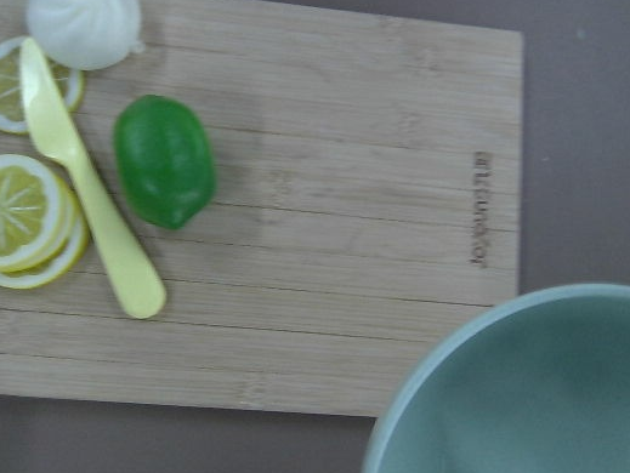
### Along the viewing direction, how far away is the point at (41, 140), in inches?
around 12.1 inches

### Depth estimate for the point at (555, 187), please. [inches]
around 13.9 inches

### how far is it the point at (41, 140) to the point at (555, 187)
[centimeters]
around 30.4 centimeters

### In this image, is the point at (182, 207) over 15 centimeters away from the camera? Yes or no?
yes

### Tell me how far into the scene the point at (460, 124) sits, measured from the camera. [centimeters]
around 34.6 centimeters

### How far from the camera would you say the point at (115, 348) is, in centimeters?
around 29.8 centimeters

